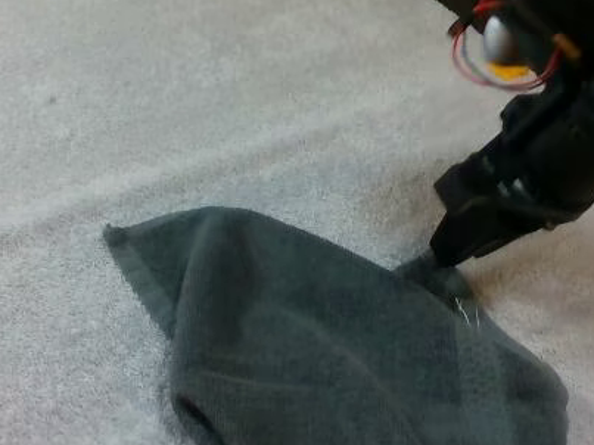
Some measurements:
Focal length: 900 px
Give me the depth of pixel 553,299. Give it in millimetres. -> approximately 554 millimetres
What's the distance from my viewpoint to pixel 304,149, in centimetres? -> approximately 62.5 centimetres
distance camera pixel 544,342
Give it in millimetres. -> approximately 525 millimetres
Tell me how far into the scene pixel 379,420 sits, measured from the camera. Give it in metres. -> approximately 0.437 metres
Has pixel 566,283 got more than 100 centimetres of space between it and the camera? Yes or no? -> no
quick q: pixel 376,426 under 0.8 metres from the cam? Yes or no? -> yes
